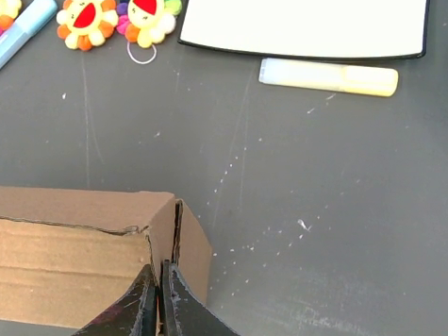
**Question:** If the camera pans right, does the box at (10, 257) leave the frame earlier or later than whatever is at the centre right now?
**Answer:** Earlier.

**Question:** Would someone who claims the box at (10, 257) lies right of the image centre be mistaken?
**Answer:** Yes.

